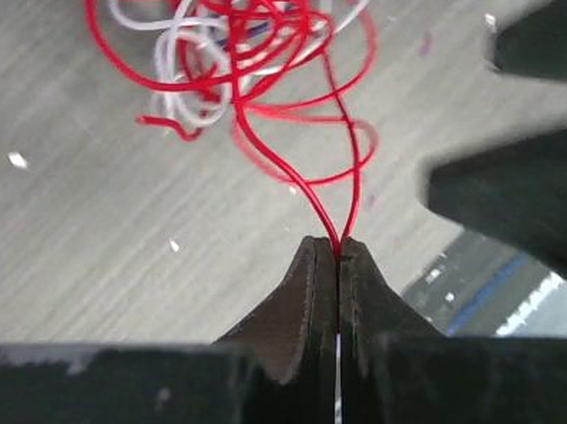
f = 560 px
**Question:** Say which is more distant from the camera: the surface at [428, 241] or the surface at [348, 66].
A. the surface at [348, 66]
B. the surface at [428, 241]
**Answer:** B

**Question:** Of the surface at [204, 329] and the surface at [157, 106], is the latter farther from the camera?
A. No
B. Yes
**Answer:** A

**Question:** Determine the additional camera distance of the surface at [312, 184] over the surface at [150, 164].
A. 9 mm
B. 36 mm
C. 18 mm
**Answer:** B

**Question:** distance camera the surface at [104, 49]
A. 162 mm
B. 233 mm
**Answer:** A

